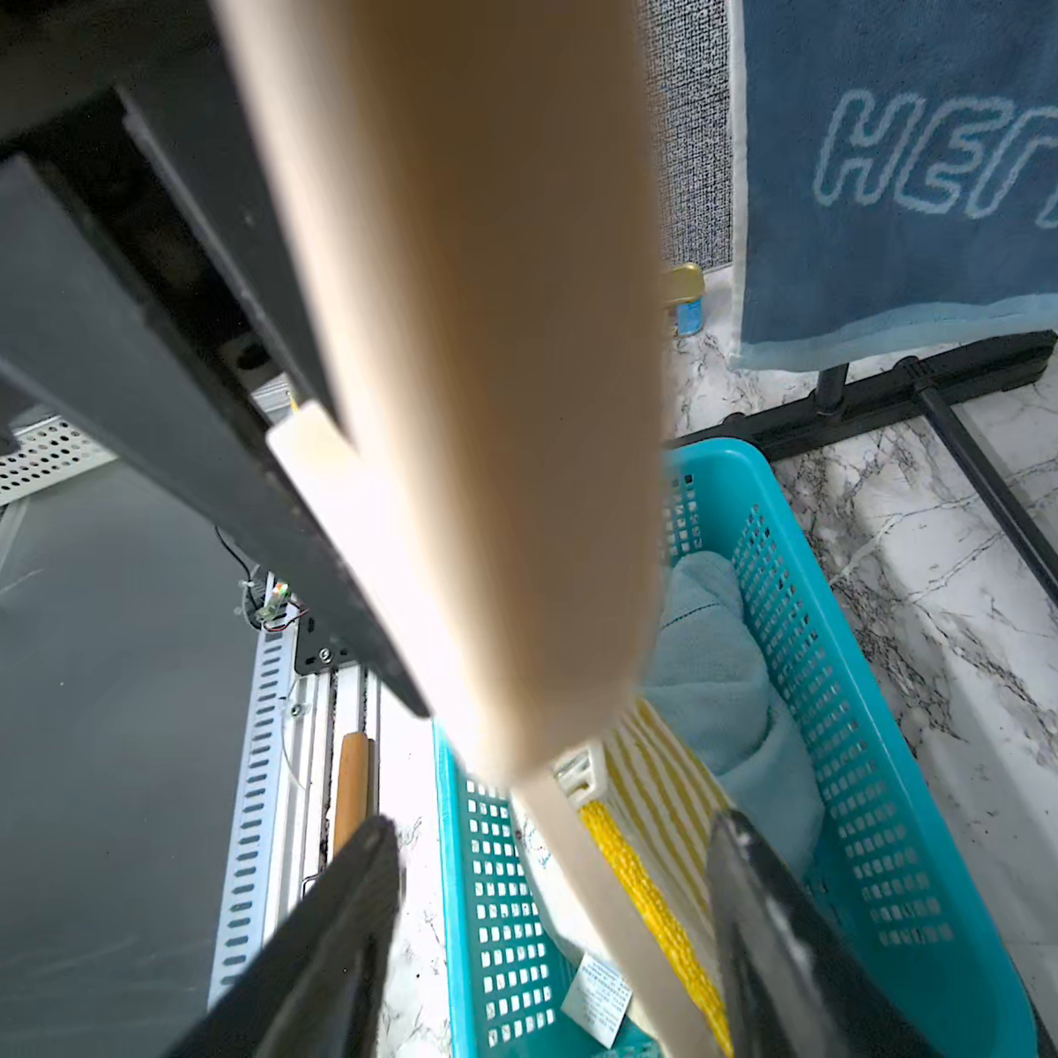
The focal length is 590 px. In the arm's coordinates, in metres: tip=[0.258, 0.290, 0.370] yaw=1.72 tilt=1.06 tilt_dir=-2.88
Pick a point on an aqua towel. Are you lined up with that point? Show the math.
Aqua towel: at (715, 676)
Going straight down, the gripper lands at: (662, 917)
Offset right in the image: about 0.051 m
Offset up in the image: about 0.132 m
Image right, in the arm's axes = (cos(yaw), sin(yaw)) = (cos(1.72), sin(1.72)) = (-0.149, 0.989)
Image up, in the arm's axes = (-sin(yaw), cos(yaw)) = (-0.989, -0.149)
Move = offset right * image right + offset up * image up = 0.051 * (-0.149, 0.989) + 0.132 * (-0.989, -0.149) = (-0.138, 0.031) m
Goal = tip + move = (0.258, 0.290) + (-0.138, 0.031) = (0.120, 0.321) m
Distance to move = sqrt((-0.138)^2 + 0.031^2) = 0.141 m
Lined up (within 0.02 m)? 0.141 >= 0.02, so no
